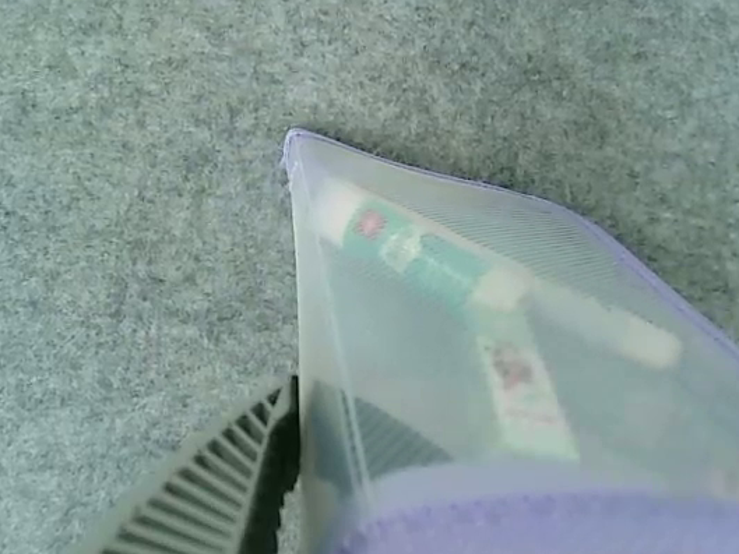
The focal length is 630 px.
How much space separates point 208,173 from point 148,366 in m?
0.083

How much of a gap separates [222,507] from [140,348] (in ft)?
0.587

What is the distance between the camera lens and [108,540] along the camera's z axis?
82 mm

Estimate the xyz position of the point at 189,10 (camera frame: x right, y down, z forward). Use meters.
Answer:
(-0.074, -0.109, 0.261)

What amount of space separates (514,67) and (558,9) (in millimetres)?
33

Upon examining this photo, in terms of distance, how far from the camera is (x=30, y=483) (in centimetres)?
24.9

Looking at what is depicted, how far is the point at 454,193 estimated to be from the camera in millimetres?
268

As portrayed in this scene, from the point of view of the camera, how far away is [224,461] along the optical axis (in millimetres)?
102

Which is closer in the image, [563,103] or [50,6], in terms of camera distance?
[50,6]

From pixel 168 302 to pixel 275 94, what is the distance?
97 mm

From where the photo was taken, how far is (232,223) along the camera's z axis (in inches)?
10.29

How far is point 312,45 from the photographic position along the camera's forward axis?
10.54 inches

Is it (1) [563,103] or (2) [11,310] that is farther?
(1) [563,103]

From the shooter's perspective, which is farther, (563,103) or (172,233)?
(563,103)

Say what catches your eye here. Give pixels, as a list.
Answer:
- green-and-white stick (419,253)
- translucent pouch (524,307)

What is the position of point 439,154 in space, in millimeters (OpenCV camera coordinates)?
(30, -53, 274)

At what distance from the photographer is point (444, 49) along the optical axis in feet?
0.903

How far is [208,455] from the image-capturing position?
103mm
